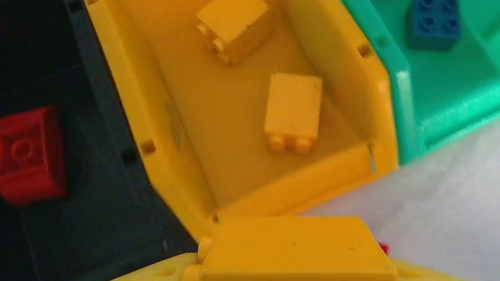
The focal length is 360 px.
Left/right direction to push the yellow lego at pixel <294, 104> to the yellow bin at pixel <195, 107>: left.
Sliding the yellow lego at pixel <294, 104> over to the blue brick at pixel <432, 18> would move it in the image in this vertical direction: up.
Carrying the small red lego at pixel <31, 138> to the yellow lego at pixel <294, 104> means a horizontal move to the right in the frame.
The vertical direction in the picture that takes the blue brick at pixel <432, 18> to the yellow bin at pixel <195, 107> is down.
